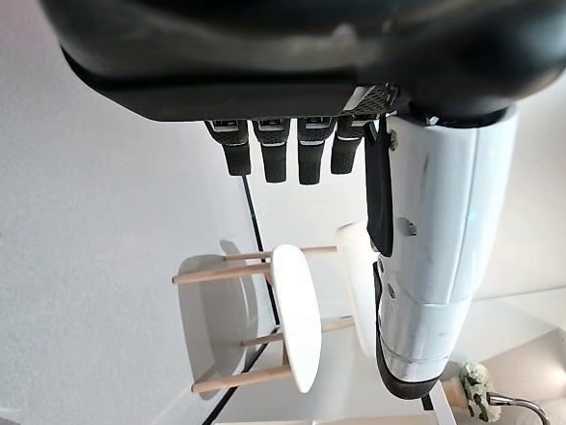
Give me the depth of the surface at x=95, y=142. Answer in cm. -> 73.4
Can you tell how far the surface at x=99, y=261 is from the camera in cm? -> 68.5
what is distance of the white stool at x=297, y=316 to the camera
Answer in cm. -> 84.3
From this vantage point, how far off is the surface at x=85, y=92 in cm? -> 73.7
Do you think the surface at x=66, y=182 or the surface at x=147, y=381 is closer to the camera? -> surface at x=66, y=182
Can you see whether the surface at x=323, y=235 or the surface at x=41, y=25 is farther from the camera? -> surface at x=323, y=235
